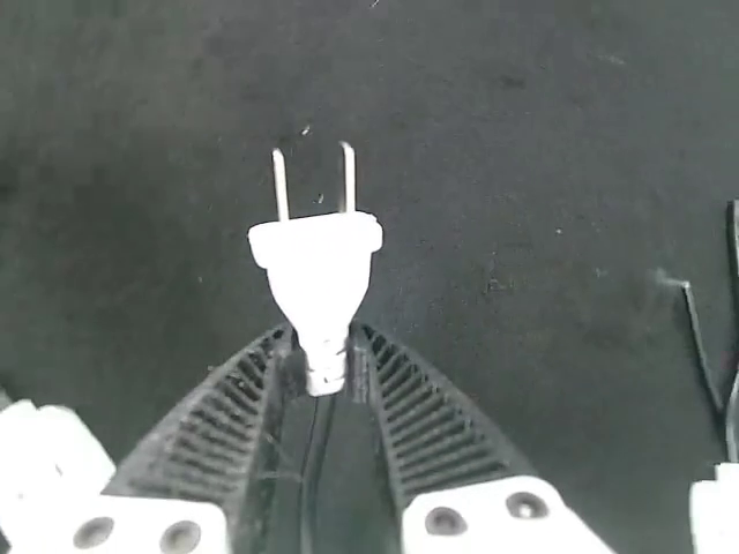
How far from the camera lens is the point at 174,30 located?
0.726 ft

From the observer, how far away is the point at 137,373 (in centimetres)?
18.7

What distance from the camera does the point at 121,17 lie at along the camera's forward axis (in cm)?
21.8

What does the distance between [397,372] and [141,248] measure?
12.8 centimetres

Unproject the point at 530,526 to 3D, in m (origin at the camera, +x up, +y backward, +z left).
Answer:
(-0.036, -0.073, -0.023)

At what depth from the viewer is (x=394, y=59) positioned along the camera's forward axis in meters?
0.241

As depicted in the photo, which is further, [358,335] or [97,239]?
[97,239]

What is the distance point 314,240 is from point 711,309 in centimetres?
21.7

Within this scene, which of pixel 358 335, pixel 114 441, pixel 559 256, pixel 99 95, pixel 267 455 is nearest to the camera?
pixel 267 455

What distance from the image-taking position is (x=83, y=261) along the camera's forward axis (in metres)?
0.192

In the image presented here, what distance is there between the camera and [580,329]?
22.7cm

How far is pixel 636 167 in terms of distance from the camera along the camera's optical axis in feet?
0.831

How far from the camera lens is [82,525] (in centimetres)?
7.2

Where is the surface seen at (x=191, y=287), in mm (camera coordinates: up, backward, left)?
(-7, -198, 65)

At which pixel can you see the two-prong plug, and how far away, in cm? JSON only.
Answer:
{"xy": [314, 263], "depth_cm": 11.2}

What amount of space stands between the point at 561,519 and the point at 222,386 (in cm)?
6.3

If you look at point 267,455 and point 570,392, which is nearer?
point 267,455

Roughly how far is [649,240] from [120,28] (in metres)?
0.250
